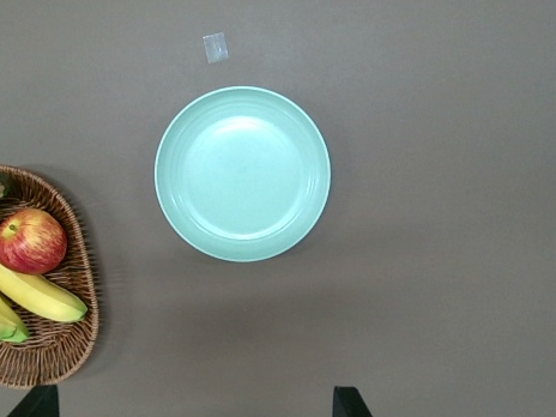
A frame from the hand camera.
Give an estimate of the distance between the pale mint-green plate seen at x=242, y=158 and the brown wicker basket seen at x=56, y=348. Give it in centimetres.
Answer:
It's about 33.3 centimetres.
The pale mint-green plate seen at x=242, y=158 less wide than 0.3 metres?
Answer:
yes
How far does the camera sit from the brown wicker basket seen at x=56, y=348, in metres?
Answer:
Roughly 0.586 metres from the viewpoint.
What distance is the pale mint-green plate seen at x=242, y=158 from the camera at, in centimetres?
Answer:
The depth is 53.8 centimetres.
